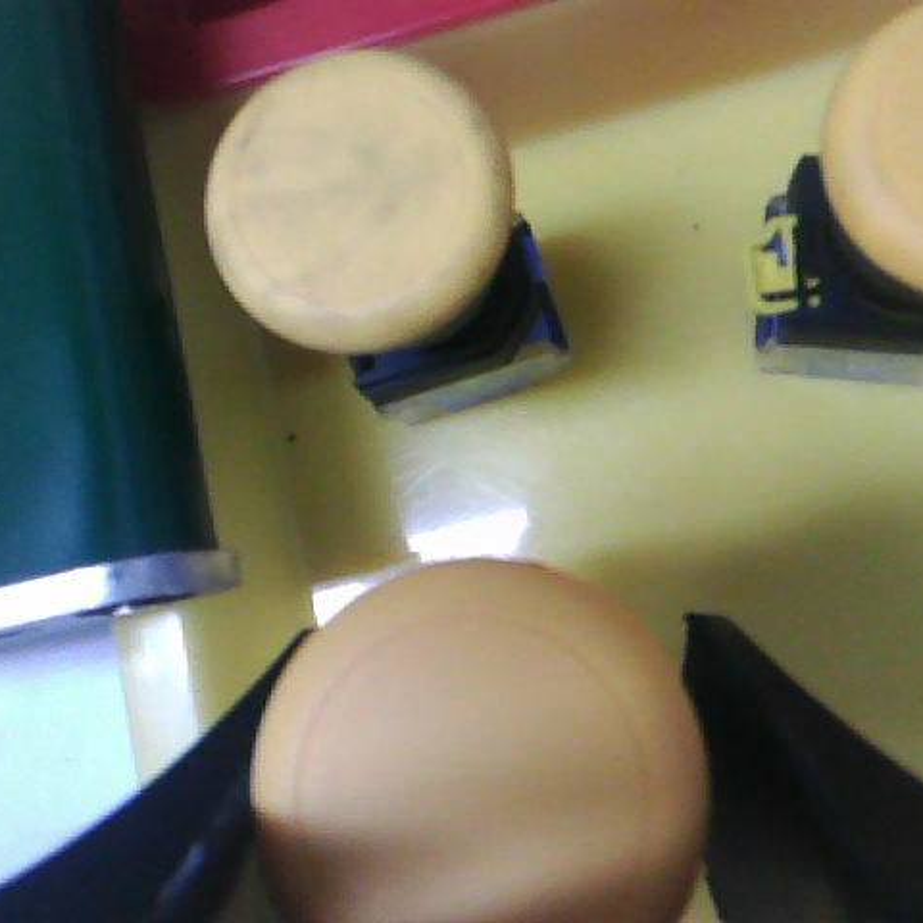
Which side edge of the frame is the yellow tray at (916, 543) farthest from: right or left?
left
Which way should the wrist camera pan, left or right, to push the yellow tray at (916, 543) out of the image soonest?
left
